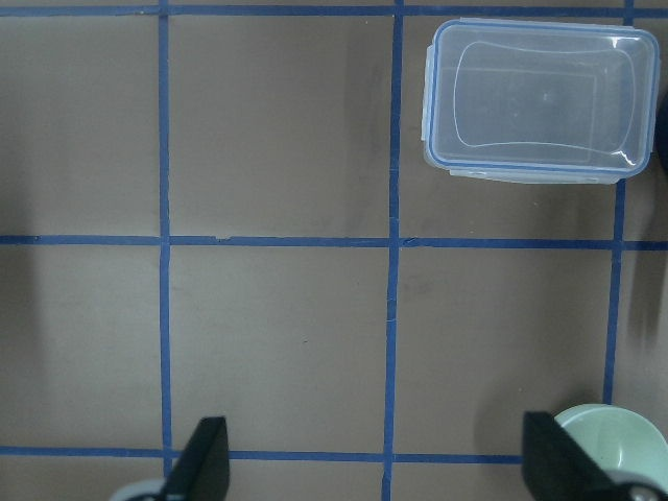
Estimate the camera's range to pixel (x=518, y=65).
A: 618 millimeters B: 435 millimeters
B
Pixel (x=306, y=343) — depth?
A: 80 millimeters B: 280 millimeters C: 525 millimeters D: 149 millimeters
C
What is the distance between the camera and pixel (x=42, y=109)?
A: 867 millimeters B: 510 millimeters
B
Estimate how far pixel (x=506, y=324) lies from pixel (x=42, y=109) in the physical scene.
A: 265 millimeters B: 185 millimeters C: 380 millimeters D: 545 millimeters
D
Camera-to-pixel (x=21, y=184) range?
A: 517 millimeters B: 2980 millimeters C: 1662 millimeters D: 927 millimeters
A
What's the distance from my viewpoint to pixel (x=506, y=324)?
A: 316 millimeters B: 859 millimeters C: 192 millimeters D: 521 millimeters
D
does the camera sit more than 300 millimeters from pixel (x=116, y=391)
A: No B: Yes
B
